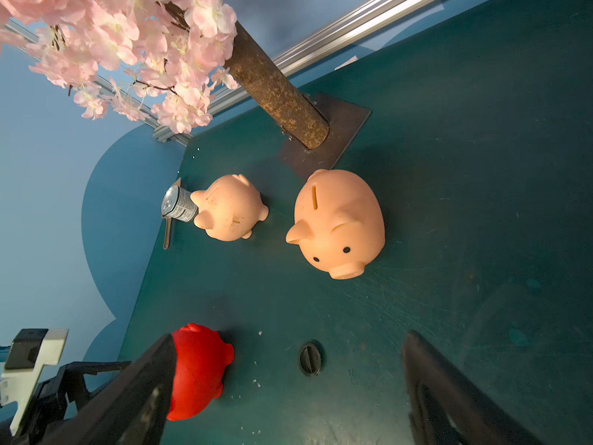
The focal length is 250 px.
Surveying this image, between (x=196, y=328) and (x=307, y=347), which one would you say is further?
(x=196, y=328)

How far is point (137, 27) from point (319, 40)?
1.095ft

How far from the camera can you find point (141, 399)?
7.7 cm

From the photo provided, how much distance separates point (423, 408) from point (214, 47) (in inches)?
12.50

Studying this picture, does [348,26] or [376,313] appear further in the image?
[348,26]

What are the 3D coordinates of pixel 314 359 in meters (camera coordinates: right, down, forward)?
(0.022, 0.163, 0.331)

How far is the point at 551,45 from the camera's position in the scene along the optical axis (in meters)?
0.28

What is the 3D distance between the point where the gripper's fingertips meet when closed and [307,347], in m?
0.27

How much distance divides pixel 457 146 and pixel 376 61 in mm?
218

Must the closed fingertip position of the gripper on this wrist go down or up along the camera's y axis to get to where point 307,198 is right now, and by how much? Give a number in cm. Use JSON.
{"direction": "up", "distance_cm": 7.3}

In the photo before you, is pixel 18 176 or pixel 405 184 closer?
pixel 405 184

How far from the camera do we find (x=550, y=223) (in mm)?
243

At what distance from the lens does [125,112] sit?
435 mm

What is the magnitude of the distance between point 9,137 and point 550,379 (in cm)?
96.2

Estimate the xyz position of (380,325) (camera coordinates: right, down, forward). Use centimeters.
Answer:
(9.6, 10.9, 30.0)

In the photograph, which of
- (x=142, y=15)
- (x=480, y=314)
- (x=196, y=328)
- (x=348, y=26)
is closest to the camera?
(x=142, y=15)

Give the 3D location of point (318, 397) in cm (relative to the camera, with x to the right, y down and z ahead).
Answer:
(2.6, 19.8, 31.5)

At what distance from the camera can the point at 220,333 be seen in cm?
44.8

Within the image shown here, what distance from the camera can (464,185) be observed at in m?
0.29

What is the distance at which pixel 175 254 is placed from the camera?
0.64 metres

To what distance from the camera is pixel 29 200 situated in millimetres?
549

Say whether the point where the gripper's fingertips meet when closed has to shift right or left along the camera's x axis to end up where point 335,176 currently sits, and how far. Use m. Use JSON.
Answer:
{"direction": "right", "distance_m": 0.050}

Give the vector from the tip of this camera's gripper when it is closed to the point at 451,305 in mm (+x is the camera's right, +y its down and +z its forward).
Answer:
(162, 32, 169)

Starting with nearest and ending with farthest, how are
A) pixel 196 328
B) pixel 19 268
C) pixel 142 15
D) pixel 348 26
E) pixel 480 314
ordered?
pixel 142 15
pixel 480 314
pixel 196 328
pixel 348 26
pixel 19 268

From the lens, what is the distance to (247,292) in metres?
0.44

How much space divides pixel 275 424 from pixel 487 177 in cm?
37.9

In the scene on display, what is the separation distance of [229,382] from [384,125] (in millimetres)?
444
